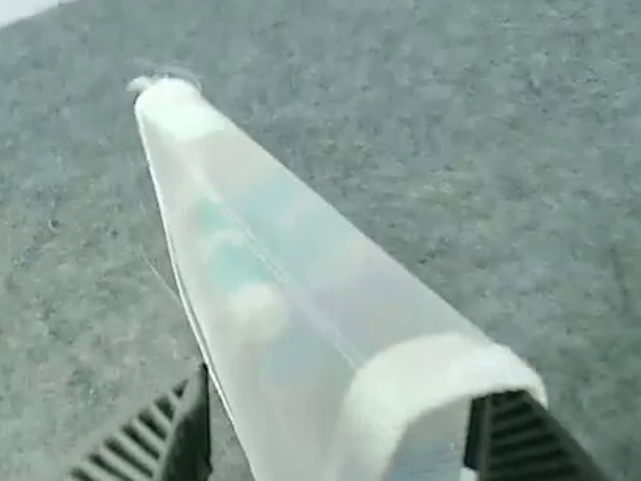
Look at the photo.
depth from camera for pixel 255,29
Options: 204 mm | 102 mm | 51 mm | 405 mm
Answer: 405 mm
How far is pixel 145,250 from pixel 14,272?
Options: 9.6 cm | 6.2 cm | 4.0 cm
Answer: 6.2 cm
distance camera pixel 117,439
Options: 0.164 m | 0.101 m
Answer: 0.101 m
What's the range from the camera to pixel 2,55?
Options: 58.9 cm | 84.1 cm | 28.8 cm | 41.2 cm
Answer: 41.2 cm
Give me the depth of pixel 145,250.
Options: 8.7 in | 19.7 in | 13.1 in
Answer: 13.1 in
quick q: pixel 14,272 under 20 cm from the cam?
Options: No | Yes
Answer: No
